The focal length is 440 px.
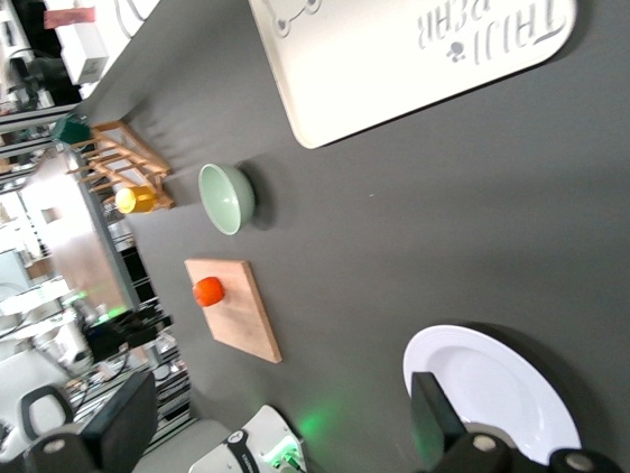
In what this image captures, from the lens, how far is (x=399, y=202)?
1.780 ft

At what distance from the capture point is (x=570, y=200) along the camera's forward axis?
390mm

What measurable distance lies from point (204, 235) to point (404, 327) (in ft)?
1.927

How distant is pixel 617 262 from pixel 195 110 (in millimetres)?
737

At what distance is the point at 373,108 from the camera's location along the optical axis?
0.513 m

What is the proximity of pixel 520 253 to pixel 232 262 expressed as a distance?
0.634 metres

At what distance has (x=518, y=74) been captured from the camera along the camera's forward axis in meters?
0.384

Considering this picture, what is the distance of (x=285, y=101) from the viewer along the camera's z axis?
2.008 feet

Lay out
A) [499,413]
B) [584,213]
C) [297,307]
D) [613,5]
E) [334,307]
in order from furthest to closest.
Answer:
[297,307] > [334,307] > [499,413] > [584,213] > [613,5]

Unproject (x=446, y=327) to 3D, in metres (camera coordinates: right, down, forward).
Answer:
(0.154, 0.107, 0.511)

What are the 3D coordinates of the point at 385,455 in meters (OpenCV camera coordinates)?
(0.126, 0.395, 0.783)

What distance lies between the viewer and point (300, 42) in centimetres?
56.6

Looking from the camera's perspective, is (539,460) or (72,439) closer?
(72,439)

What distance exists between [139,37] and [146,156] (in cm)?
29.4

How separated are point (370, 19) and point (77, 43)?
3.163 feet

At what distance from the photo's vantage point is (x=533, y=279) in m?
0.445

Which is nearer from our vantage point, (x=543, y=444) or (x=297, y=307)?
(x=543, y=444)

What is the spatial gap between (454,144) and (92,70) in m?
1.101

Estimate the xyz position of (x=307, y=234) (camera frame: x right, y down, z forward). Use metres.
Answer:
(-0.012, -0.003, 0.716)

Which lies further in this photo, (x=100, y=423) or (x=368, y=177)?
(x=368, y=177)

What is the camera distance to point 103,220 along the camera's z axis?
2013 mm

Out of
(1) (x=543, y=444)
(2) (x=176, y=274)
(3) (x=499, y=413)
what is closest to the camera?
(1) (x=543, y=444)

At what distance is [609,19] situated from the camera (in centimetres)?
32.4
